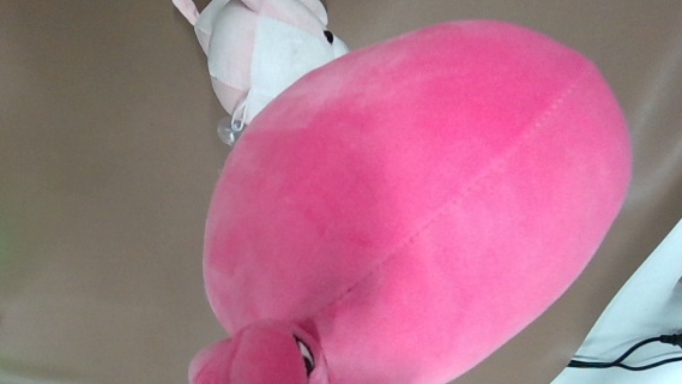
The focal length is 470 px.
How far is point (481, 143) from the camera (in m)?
0.152
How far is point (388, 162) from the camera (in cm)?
16.0
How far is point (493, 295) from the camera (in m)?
0.161
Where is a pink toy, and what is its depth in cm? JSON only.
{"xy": [427, 187], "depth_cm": 15.4}
